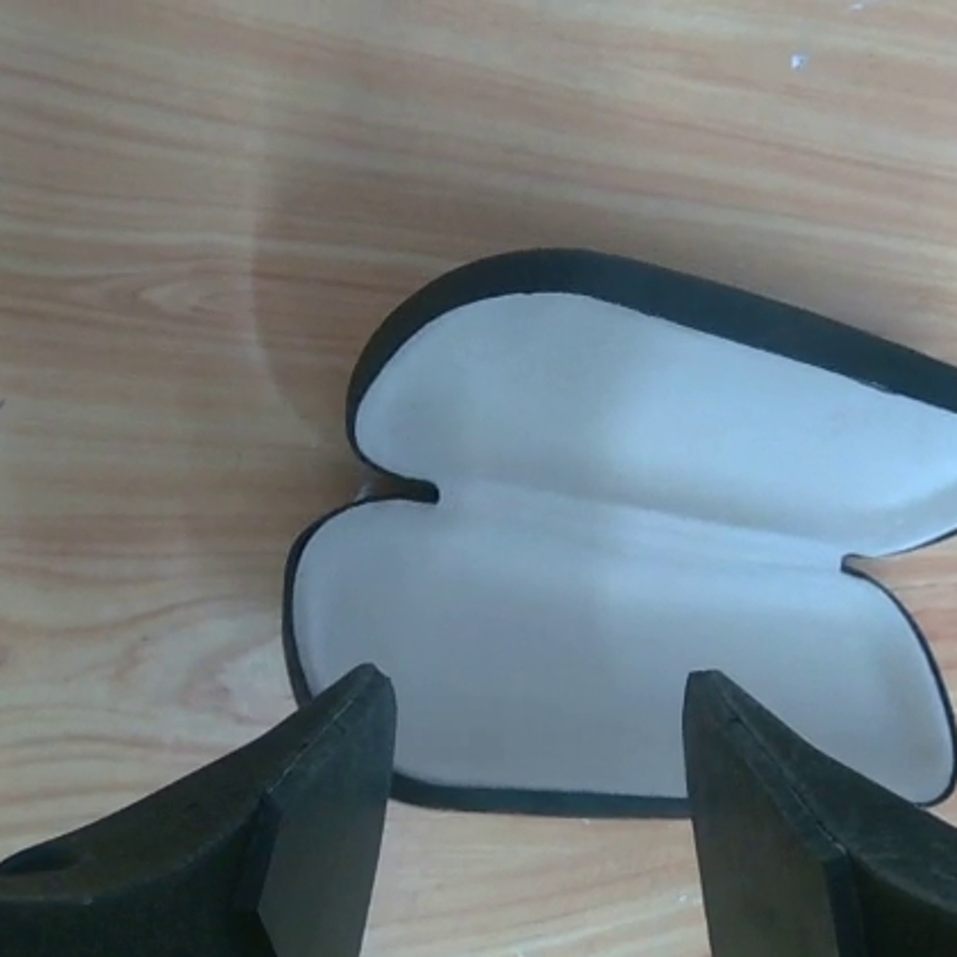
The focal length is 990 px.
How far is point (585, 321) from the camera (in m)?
0.159
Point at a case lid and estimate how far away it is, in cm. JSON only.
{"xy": [653, 442], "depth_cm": 19.0}
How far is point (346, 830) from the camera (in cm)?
11.4
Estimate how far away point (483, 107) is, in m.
0.173
